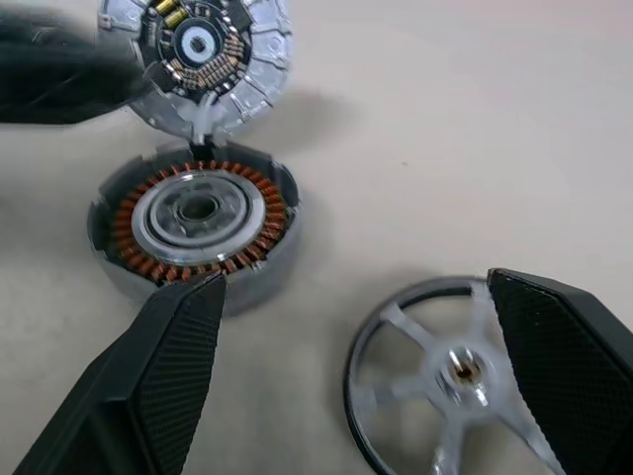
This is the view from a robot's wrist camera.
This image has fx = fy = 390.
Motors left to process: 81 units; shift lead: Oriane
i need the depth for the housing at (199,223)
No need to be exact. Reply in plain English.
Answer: The depth is 17cm.
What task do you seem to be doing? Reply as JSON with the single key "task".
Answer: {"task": "assembling or disassembling an electric motor"}
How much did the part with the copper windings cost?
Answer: Can't tell from the photo.
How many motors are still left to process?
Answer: 81 units
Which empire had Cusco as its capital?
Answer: The Inca Empire
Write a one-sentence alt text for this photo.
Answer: Black gripper fingers hover over a disassembled motor with copper windings, an attached circuit board, and a separate spoked wheel-like part on a pale surface.
